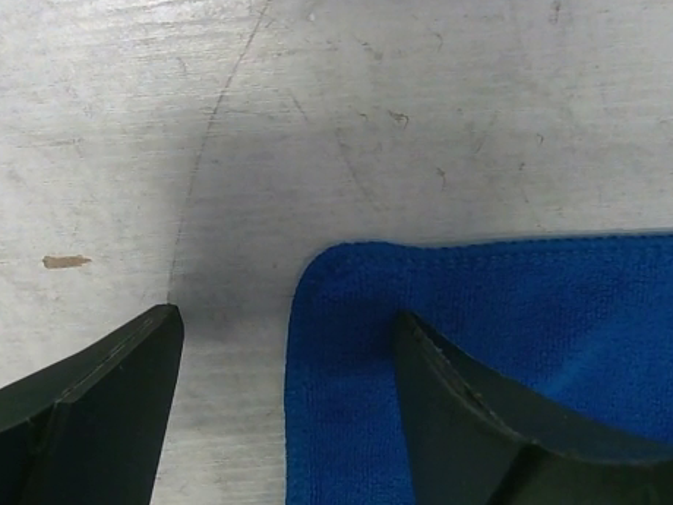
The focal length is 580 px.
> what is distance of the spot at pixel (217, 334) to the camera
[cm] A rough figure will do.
15 centimeters.
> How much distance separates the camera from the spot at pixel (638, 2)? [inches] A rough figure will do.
5 inches.
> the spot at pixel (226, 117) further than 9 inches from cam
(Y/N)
N.
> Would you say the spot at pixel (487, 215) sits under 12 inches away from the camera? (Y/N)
Y.
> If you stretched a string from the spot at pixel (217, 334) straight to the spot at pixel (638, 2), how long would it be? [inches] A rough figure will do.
5 inches.
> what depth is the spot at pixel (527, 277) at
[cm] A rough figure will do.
15 centimeters.
